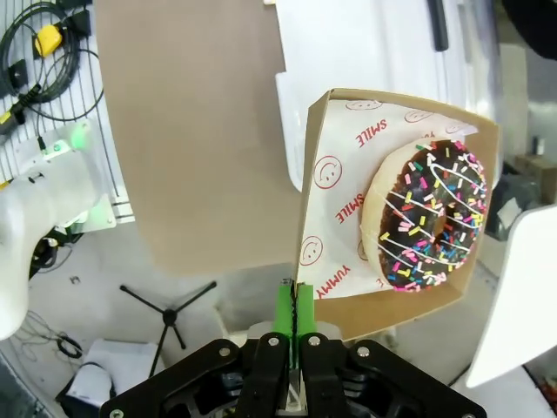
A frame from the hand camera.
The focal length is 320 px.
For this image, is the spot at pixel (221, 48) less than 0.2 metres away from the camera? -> nope
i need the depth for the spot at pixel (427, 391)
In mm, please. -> around 79 millimetres
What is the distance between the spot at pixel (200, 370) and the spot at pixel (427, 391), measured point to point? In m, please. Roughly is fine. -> around 0.07 metres
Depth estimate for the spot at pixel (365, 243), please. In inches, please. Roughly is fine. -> around 7 inches
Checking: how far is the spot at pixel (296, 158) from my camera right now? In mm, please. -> around 428 millimetres
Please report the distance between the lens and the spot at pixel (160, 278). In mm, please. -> around 1510 millimetres
